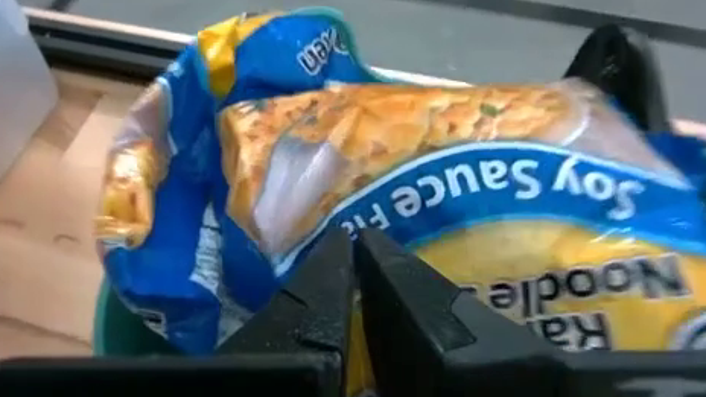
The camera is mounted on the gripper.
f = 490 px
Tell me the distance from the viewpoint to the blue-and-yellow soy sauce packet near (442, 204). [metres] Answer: 0.111 m
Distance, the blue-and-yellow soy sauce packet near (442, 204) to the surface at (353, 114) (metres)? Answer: 0.030 m
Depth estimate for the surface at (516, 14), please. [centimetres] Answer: 142.9 cm
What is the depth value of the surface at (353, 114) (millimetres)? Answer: 118 mm
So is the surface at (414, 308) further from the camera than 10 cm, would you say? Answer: No
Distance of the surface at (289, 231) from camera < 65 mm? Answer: No
